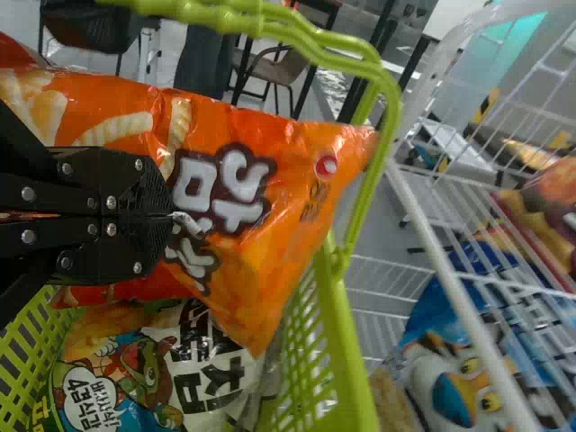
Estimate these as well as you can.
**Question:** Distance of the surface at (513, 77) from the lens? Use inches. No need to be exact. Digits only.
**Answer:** 77

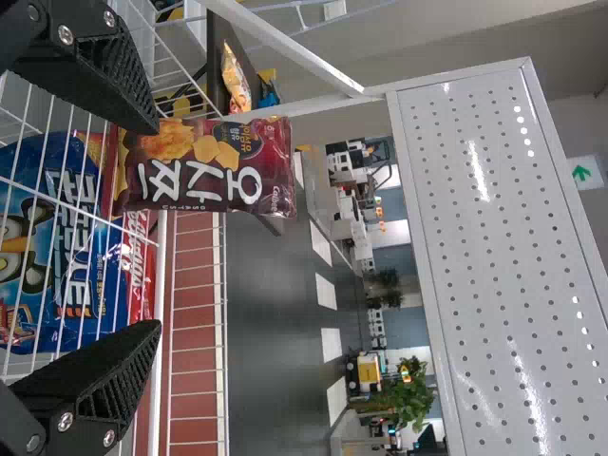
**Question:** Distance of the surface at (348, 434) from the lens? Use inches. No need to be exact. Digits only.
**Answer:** 229

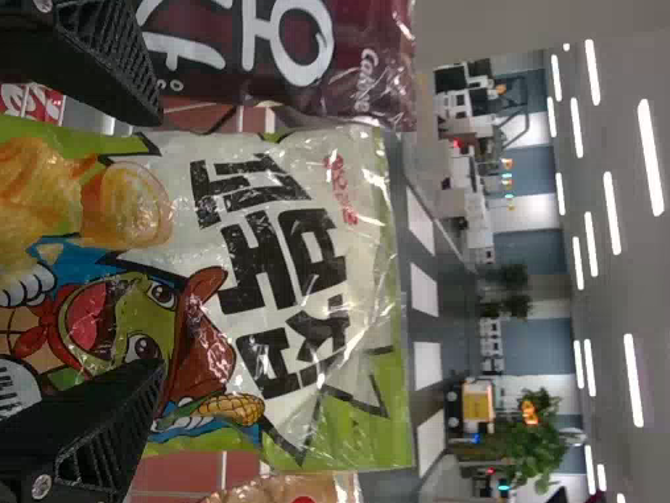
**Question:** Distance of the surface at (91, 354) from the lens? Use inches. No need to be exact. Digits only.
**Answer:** 7

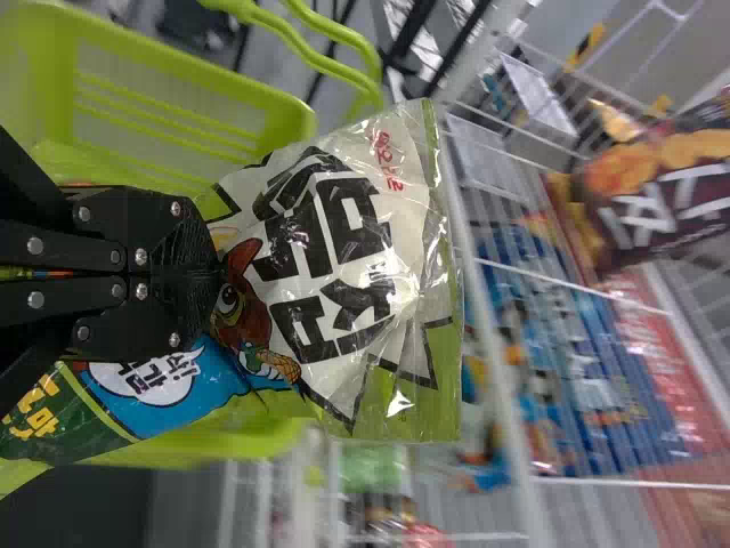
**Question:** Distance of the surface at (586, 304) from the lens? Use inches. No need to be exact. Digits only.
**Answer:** 17

